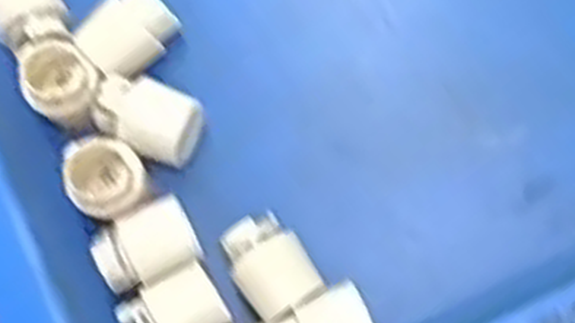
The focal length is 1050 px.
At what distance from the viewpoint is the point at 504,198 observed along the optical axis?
0.984ft

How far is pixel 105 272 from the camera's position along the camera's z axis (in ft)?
0.951

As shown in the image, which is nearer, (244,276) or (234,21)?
(244,276)

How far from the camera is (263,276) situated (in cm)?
28.3

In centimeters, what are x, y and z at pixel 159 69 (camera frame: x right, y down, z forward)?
(-3.8, -2.7, 31.9)

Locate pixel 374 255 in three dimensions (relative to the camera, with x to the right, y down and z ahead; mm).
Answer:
(25, 27, 297)

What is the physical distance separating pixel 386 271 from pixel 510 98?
0.065 metres

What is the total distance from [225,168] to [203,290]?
0.125 feet

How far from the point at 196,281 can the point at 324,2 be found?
9.4cm

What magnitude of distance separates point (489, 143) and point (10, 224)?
0.136 metres

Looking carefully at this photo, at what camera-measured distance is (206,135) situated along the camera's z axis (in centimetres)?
31.1

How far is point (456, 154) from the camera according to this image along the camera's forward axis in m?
0.306

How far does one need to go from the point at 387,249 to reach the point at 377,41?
0.210 ft

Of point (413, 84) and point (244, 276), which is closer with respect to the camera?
point (244, 276)

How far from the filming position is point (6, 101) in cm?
30.2

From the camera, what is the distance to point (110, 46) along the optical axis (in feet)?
1.015

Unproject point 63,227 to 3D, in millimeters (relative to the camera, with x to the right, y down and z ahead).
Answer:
(-61, 18, 291)

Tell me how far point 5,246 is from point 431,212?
4.60 inches

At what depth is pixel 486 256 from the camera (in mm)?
294

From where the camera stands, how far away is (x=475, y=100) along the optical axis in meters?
0.311

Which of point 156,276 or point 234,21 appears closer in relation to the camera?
point 156,276
